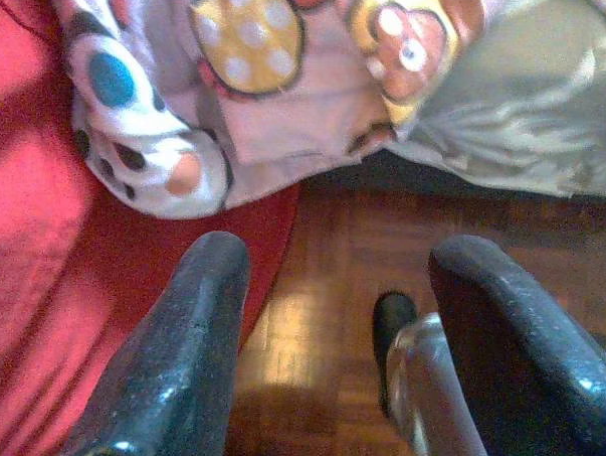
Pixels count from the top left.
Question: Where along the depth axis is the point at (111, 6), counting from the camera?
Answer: Its depth is about 21.7 centimeters.

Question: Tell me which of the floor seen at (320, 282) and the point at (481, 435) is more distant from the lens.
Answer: The floor seen at (320, 282).

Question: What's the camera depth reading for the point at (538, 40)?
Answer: 25.6 centimeters from the camera.

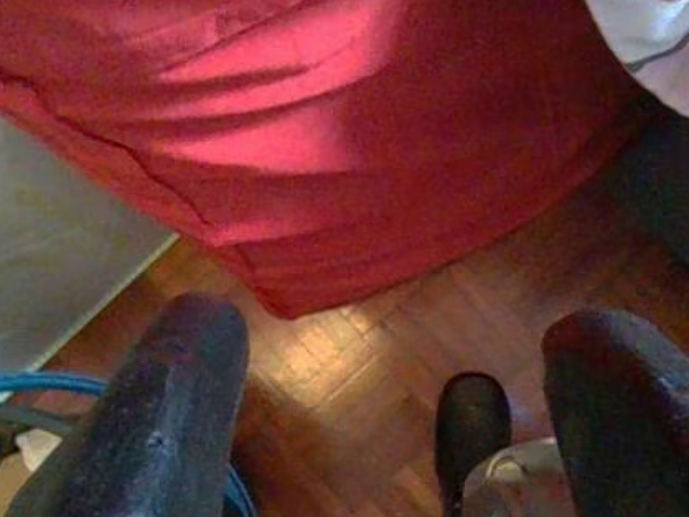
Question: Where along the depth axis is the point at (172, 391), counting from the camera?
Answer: Its depth is about 7.1 centimeters.

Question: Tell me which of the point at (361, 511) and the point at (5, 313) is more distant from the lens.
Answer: The point at (361, 511).

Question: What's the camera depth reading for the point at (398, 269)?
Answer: 56.7 centimeters from the camera.

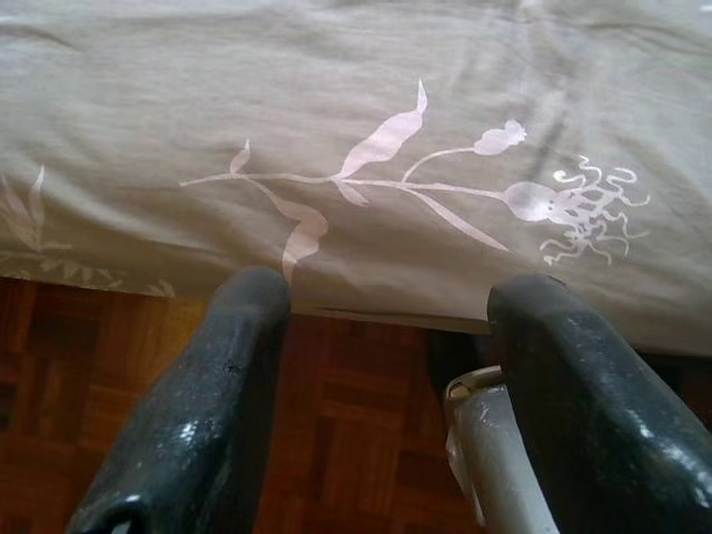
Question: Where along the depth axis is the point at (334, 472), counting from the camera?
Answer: Its depth is about 70.2 centimeters.

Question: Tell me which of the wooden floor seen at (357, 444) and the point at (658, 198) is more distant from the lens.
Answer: The wooden floor seen at (357, 444).

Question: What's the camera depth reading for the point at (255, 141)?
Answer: 26.3 centimeters from the camera.

